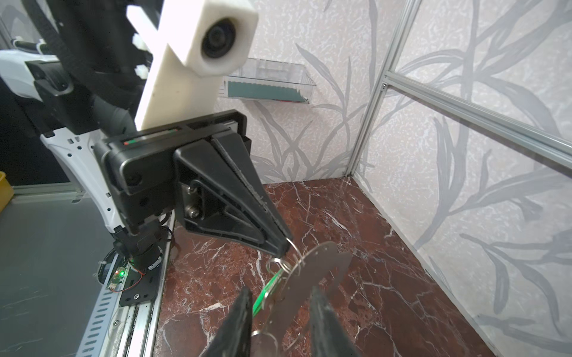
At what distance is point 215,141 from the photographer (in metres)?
0.128

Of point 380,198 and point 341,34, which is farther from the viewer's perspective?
point 380,198

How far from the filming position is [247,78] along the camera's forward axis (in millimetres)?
599

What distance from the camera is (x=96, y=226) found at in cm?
58.0

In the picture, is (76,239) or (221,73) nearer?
(221,73)

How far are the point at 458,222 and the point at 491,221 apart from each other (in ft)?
0.228

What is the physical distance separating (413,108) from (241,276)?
0.695 m

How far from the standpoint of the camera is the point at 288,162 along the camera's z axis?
0.855 metres

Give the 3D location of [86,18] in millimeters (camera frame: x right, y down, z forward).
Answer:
(-116, -92, 122)

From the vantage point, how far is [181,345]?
40.1 centimetres

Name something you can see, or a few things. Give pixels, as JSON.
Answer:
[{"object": "thin wire ring", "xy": [294, 244]}, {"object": "green-tagged key", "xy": [260, 302]}, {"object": "keyring", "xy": [309, 278]}]

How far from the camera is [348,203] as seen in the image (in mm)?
764

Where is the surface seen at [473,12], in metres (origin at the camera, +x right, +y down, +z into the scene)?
(0.460, -0.371, 0.475)

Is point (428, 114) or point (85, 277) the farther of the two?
point (428, 114)

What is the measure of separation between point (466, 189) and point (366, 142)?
39.1 cm

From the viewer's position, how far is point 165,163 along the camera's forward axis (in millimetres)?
115

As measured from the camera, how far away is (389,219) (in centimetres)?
73.0

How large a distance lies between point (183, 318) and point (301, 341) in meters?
0.258
